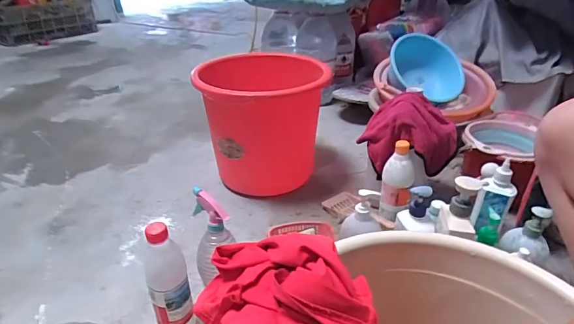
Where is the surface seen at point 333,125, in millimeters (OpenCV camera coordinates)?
(170, -132, 1461)

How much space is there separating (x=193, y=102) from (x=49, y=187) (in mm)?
626

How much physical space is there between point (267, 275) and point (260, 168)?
0.617 m

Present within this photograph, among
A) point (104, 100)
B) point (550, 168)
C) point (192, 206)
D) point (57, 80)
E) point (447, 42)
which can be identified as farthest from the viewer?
point (57, 80)

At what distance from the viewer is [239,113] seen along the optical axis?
89.1 cm

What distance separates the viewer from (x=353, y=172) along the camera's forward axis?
1133mm

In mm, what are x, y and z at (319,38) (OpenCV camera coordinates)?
(126, -483, 1567)

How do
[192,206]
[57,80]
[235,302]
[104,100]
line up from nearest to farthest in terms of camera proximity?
[235,302], [192,206], [104,100], [57,80]

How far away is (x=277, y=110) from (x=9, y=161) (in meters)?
0.918

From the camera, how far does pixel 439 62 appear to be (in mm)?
1324

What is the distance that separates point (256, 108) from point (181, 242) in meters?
0.341

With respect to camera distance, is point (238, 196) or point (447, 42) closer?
point (238, 196)

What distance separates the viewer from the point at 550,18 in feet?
4.107

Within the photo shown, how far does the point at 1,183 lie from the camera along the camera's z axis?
3.707 feet

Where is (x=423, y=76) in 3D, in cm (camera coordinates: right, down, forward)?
(44.4, -27.6, 130.2)

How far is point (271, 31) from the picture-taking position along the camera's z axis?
166.4 cm

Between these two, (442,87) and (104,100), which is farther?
(104,100)

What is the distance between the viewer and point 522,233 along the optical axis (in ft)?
2.516

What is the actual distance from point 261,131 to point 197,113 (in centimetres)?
64.2

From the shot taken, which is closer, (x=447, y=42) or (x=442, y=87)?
(x=442, y=87)

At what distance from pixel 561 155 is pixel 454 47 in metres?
1.040

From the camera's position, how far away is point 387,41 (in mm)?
1794

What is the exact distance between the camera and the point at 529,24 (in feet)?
4.250
